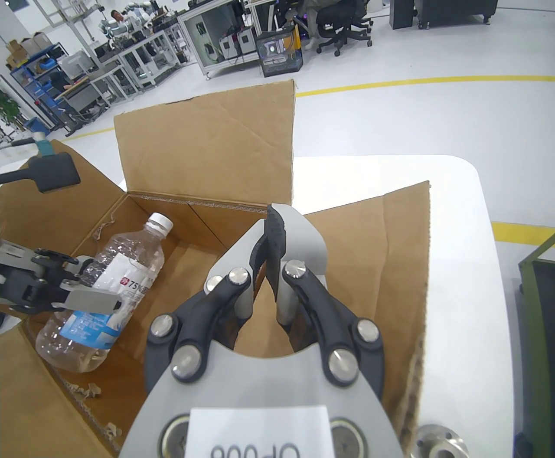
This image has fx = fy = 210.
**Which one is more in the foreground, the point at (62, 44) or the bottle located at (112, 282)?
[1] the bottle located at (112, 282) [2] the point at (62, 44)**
1

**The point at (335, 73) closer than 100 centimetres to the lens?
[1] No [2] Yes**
1

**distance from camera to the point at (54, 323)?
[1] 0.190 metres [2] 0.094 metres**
1

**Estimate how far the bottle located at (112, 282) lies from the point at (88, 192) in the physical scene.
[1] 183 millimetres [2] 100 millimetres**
1

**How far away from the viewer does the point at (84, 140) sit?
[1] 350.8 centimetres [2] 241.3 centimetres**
1

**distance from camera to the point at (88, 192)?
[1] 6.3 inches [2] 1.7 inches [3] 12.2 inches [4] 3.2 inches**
3

